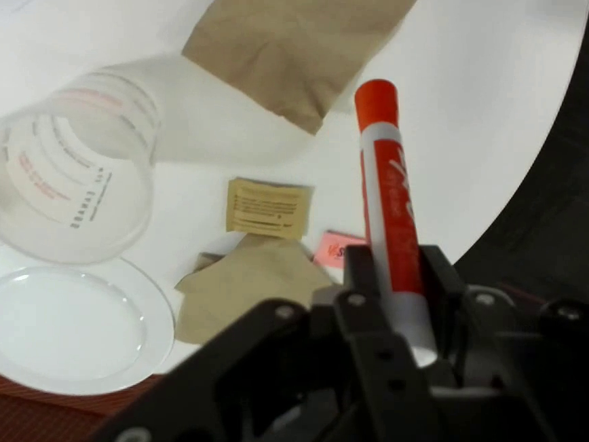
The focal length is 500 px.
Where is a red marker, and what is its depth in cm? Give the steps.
Position in the image: (388, 211)
Edge pixels: (365, 228), (414, 220)
Span in pixels = √((414 − 365)² + (228 − 220)²) = 50 px
Real span ≈ 1.6 cm
Depth = focal length × real span ÷ span in pixels = 500 × 1.6 ÷ 50 = 16.0 cm
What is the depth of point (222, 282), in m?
0.429
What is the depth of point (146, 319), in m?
0.445
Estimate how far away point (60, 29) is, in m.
0.314
